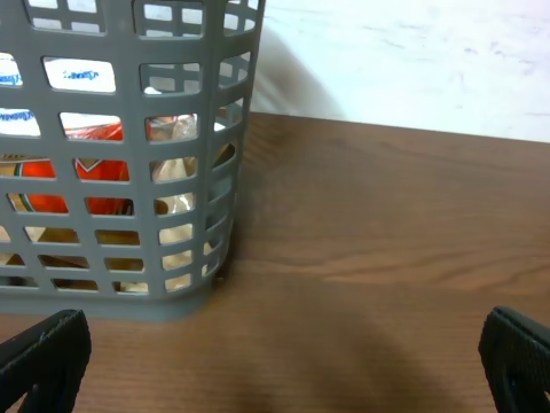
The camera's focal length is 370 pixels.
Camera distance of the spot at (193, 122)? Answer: around 19 centimeters
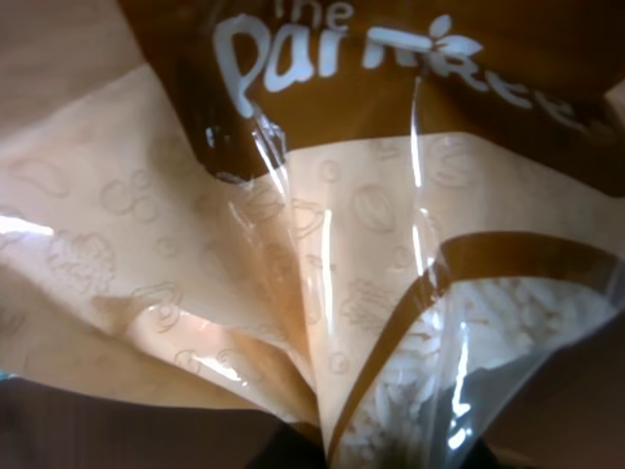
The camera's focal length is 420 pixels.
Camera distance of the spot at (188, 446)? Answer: around 25 centimeters
